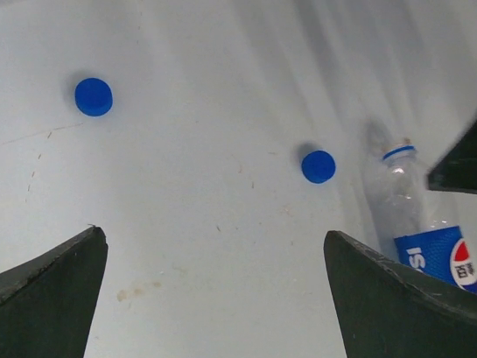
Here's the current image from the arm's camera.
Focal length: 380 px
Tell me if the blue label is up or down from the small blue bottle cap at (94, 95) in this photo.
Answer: down
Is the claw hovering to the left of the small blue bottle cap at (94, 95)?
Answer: No
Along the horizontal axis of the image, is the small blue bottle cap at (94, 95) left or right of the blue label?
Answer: left
